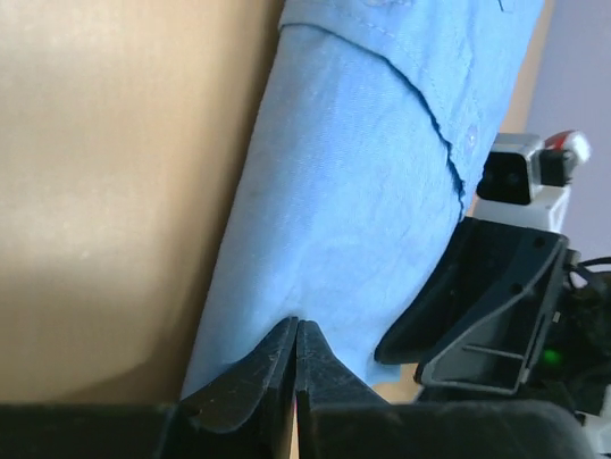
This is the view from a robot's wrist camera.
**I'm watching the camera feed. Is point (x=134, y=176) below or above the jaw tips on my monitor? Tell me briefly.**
In the camera image, point (x=134, y=176) is above the jaw tips.

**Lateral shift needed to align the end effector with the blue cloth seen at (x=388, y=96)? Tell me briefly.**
Probably 2.8 centimeters to the right.

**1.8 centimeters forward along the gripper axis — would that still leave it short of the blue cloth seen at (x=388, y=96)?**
Yes.

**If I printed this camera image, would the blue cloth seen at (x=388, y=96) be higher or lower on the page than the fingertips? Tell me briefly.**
In the camera image, the blue cloth seen at (x=388, y=96) appears higher than the fingertips.

